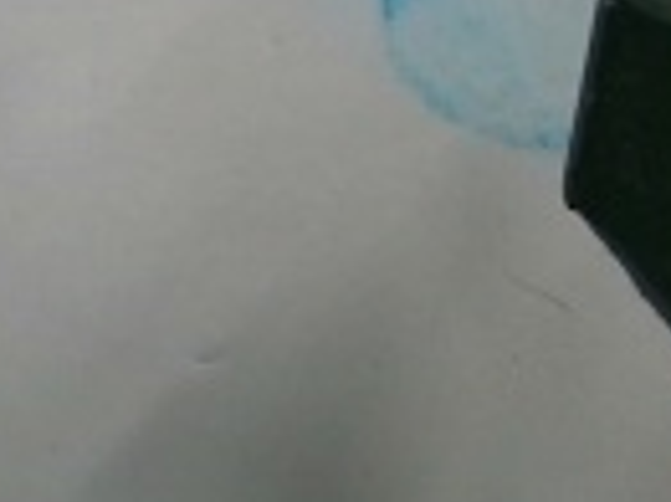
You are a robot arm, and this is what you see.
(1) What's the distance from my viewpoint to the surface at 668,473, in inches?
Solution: Approximately 5.1 inches.
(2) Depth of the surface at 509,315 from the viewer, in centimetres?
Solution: Approximately 13.8 centimetres.
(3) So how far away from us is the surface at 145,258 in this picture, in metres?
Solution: Approximately 0.142 metres.
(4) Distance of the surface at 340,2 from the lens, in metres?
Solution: Approximately 0.159 metres.
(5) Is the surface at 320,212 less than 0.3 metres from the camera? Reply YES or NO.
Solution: YES.
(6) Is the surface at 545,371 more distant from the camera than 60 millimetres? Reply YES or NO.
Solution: YES.
